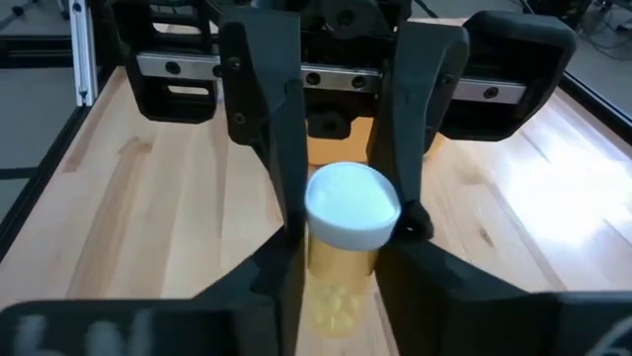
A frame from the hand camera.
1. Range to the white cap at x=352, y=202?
Approx. 3.1 in.
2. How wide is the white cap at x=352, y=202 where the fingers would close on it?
Approx. 0.9 in.
